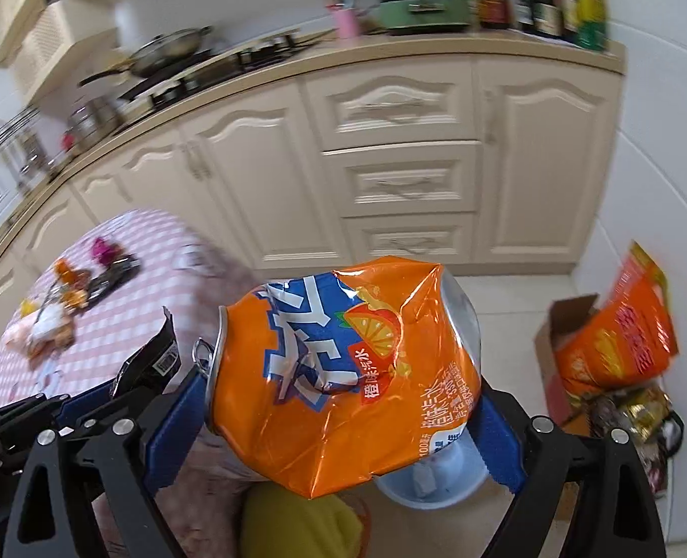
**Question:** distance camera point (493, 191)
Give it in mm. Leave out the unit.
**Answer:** 759

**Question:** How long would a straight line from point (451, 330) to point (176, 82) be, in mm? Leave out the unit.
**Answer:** 1143

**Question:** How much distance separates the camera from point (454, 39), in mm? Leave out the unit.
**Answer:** 480

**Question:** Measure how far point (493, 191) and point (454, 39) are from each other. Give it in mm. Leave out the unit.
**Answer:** 422

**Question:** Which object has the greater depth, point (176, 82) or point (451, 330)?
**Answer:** point (176, 82)

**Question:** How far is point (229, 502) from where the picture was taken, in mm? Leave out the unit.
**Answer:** 283

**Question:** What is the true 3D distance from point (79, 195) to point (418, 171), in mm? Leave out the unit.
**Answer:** 1447

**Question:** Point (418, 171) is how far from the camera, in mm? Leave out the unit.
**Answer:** 765

